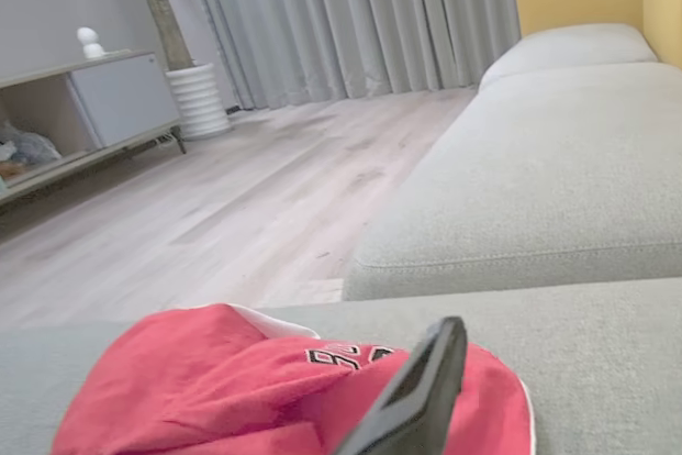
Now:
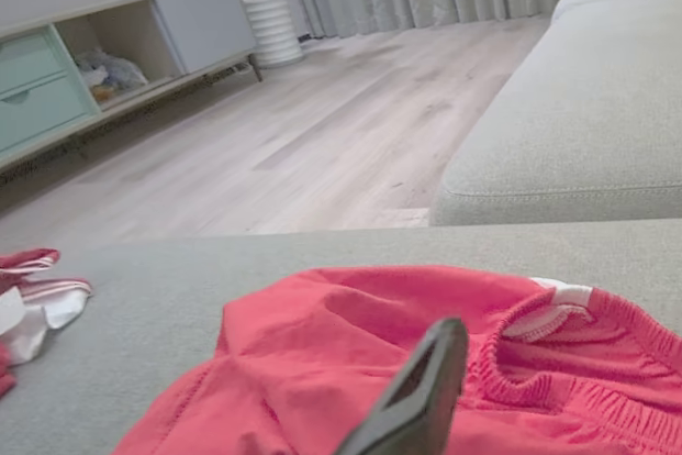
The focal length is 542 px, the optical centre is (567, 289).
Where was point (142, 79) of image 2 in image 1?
[54, 154]
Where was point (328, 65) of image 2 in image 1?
[257, 136]
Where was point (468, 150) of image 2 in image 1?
[382, 220]
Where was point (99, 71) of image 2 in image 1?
[7, 147]
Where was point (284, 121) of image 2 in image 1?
[207, 193]
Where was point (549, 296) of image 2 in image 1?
hidden
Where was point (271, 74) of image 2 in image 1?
[196, 146]
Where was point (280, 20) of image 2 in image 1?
[206, 92]
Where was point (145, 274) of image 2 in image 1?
[14, 368]
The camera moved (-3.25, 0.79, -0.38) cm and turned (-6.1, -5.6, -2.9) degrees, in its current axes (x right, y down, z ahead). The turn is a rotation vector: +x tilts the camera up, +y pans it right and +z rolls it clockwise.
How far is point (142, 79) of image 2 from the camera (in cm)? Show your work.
Same point in image 1: (54, 154)
Lens distortion: too large to triangulate
Depth ≈ 228.8 cm
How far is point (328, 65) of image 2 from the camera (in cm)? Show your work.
Same point in image 1: (257, 136)
Lens distortion: small
With the camera's turn undone = (257, 136) rotated by (6.1, 5.6, 2.9) degrees = (323, 67)
Shift in x = 323 − 328 = -5 px, too small to triangulate
Depth ≈ 289.8 cm
